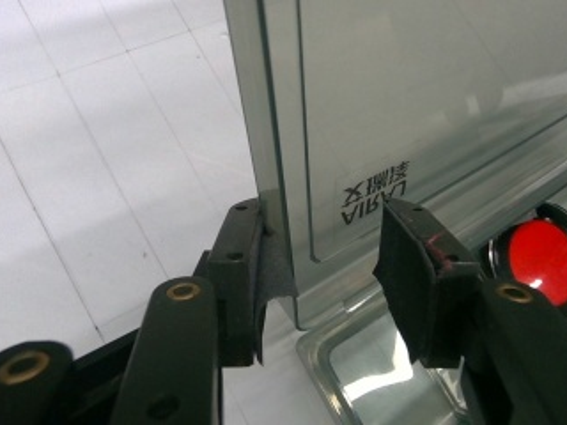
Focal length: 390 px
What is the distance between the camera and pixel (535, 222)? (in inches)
From the lens, pixel (535, 222) is about 7.2 in away.

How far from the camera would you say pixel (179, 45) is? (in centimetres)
Pixel (179, 45) appears at a camera distance of 17.9 cm.

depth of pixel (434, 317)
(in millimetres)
From the viewpoint of this photo, pixel (434, 317) is 71 mm away.

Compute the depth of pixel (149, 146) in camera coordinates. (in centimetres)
Seen from the camera, pixel (149, 146) lies at a depth of 16.3 cm.

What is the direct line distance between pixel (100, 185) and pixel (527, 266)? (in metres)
Between pixel (100, 185) and pixel (527, 266), the distance is 0.191 m.

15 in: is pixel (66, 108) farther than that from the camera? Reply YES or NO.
NO

